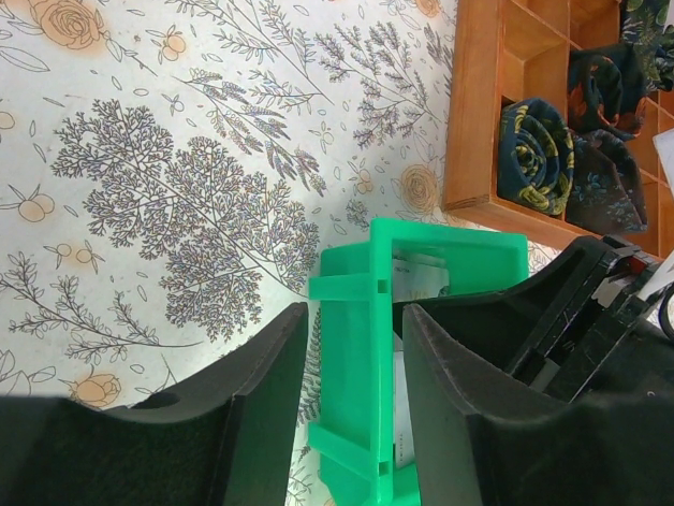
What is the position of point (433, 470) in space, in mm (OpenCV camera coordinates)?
(20, 44, 93)

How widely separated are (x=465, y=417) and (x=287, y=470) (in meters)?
0.065

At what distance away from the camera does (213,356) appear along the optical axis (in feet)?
0.861

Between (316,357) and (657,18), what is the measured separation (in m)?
0.424

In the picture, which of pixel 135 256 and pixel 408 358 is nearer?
pixel 408 358

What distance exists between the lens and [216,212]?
10.65 inches

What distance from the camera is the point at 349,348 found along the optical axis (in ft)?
0.854

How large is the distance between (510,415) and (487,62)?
0.338 meters

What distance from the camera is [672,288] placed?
167 millimetres

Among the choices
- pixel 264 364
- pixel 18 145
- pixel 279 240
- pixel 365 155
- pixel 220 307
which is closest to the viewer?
pixel 264 364

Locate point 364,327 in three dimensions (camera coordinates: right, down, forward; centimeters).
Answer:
(1.5, 4.0, 24.8)

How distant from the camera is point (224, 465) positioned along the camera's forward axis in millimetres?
63

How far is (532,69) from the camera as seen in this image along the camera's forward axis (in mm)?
416

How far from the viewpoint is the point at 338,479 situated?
0.872 ft

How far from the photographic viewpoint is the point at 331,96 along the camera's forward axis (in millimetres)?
318

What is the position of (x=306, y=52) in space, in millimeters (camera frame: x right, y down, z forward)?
(-20, -134, 311)

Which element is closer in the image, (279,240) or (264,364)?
(264,364)

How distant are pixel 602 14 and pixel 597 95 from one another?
11.4cm

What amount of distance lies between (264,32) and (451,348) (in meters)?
0.262

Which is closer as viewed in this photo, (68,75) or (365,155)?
(68,75)

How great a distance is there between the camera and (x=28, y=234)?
0.736 ft

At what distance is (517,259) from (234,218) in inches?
6.97

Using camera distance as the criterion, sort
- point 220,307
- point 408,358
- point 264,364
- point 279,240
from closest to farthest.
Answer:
point 264,364 < point 408,358 < point 220,307 < point 279,240
